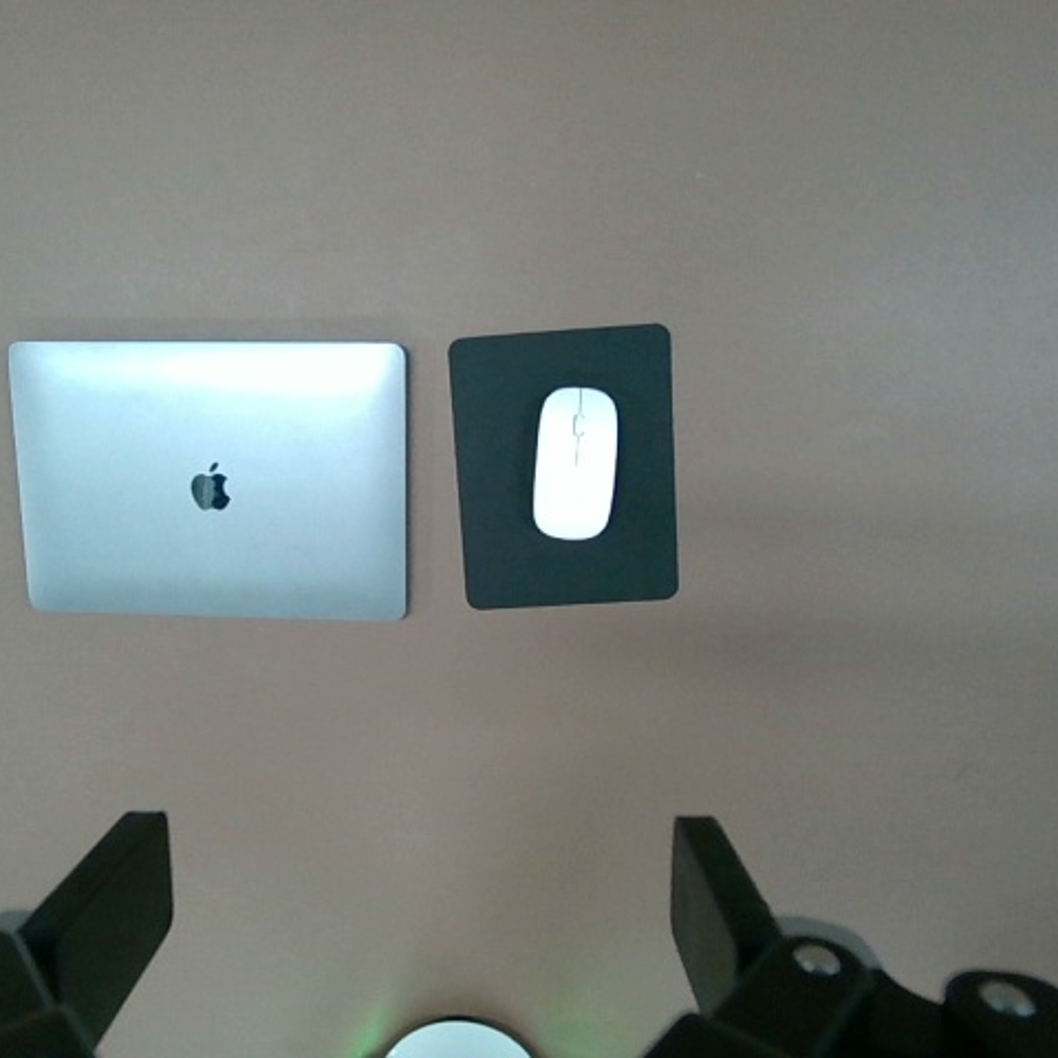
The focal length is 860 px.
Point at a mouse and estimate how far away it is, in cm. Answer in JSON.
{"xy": [574, 463], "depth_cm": 62.6}
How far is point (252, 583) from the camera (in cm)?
66.8
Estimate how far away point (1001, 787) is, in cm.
68.0
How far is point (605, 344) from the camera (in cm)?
63.2
